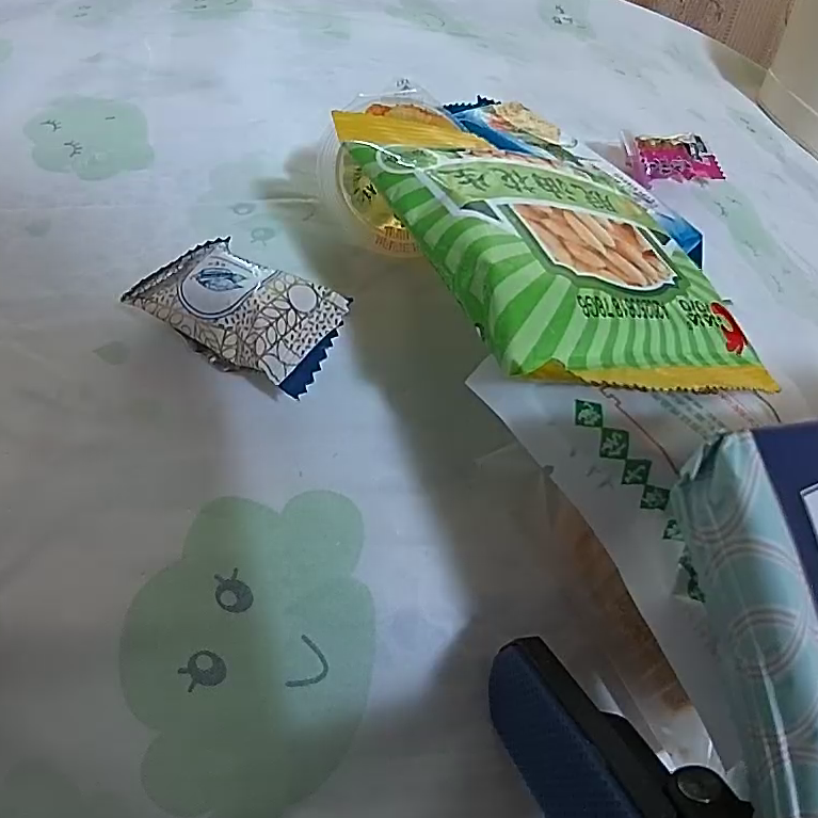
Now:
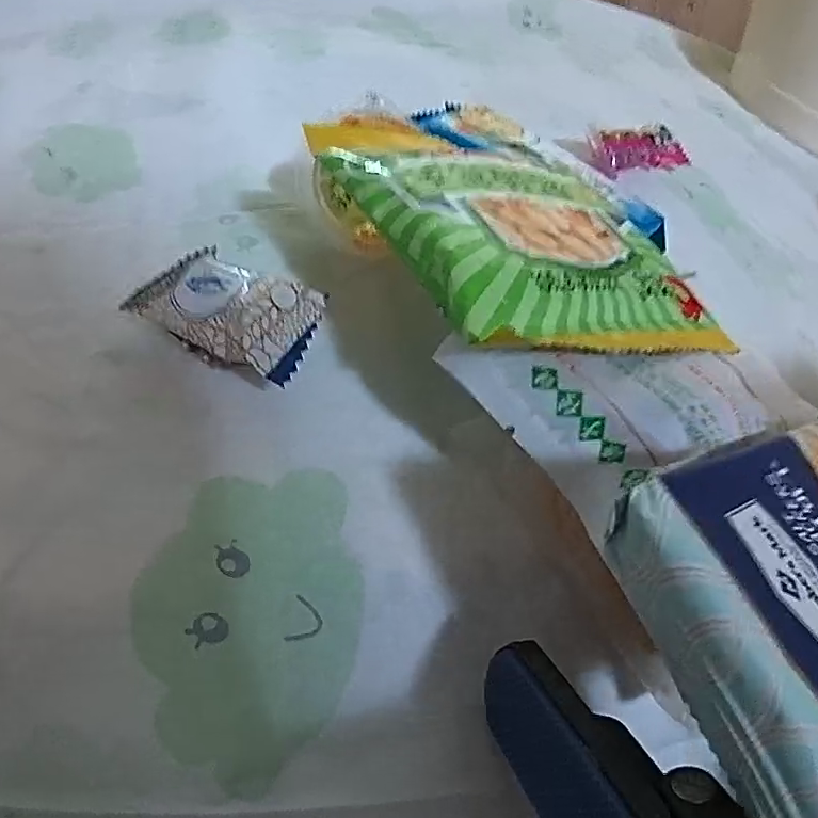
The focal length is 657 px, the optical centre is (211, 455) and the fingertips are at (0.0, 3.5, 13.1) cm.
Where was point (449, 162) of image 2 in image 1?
[489, 163]
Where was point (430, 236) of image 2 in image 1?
[472, 246]
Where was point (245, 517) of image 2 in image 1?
[250, 545]
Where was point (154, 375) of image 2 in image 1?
[156, 377]
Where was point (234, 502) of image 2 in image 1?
[238, 528]
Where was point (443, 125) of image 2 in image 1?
[476, 120]
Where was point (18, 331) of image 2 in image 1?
[12, 319]
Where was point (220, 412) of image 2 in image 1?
[227, 423]
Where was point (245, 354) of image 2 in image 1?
[258, 360]
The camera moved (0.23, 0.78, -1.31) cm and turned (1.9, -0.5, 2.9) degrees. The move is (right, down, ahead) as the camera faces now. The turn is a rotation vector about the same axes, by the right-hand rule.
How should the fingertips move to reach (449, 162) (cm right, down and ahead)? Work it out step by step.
Same point in image 1: (489, 163)
Lens distortion: too large to triangulate
Estimated depth ≈ 14.4 cm
Right of the camera ≈ 5.9 cm
Down from the camera ≈ -7.3 cm
From the fingertips = (right, down, depth) - fingertips = (5.9, -7.3, 14.4) - (0.0, 3.5, 13.1) = (5.9, -10.8, 1.3) cm
Between the fingers? no
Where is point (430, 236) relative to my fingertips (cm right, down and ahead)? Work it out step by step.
Same point in image 1: (472, 246)
Lens distortion: too large to triangulate
Estimated depth ≈ 12.4 cm
Right of the camera ≈ 4.5 cm
Down from the camera ≈ -4.5 cm
From the fingertips = (right, down, depth) - fingertips = (4.5, -4.5, 12.4) - (0.0, 3.5, 13.1) = (4.5, -8.0, -0.7) cm
Between the fingers? no
